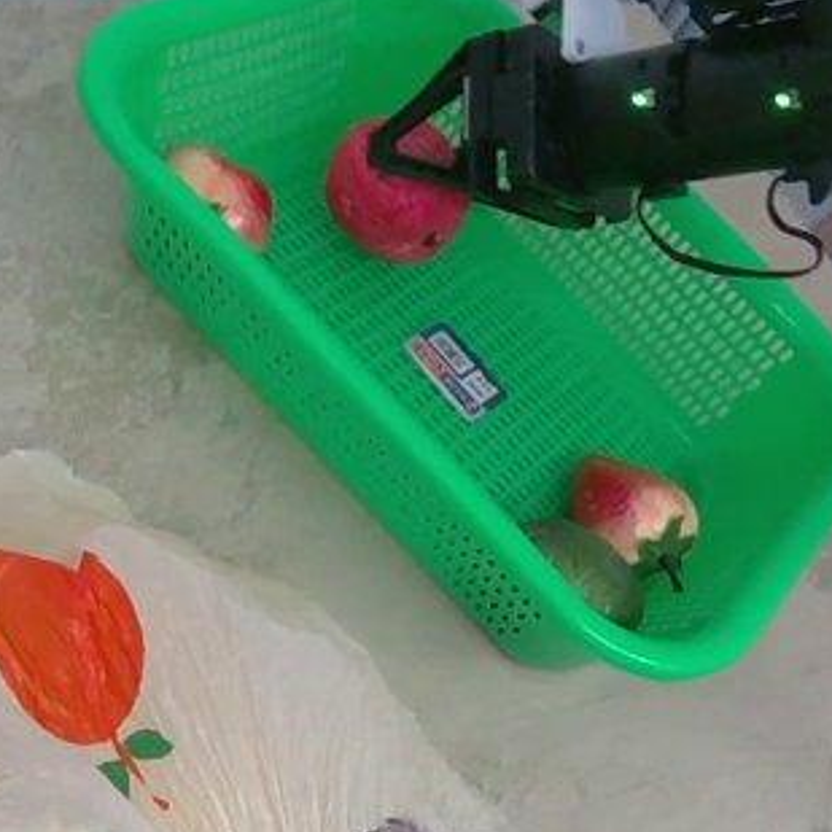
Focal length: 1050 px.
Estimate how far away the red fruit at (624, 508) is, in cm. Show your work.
True size: about 6.6 cm
Edge pixels: (574, 482), (693, 546)
Size in the image = sqrt((693 - 574)^2 + (546 - 482)^2) = 135 px
Depth = focal length * true size / size in the image = 1050 * 6.6 / 135 = 51.3 cm
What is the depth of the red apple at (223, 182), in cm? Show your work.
True size: about 5.1 cm
Edge pixels: (186, 147), (270, 226)
Size in the image = sqrt((270 - 186)^2 + (226 - 147)^2) = 115 px
Depth = focal length * true size / size in the image = 1050 * 5.1 / 115 = 46.6 cm
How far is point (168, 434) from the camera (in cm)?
46.9
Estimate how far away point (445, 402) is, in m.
0.54
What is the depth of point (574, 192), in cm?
45.9
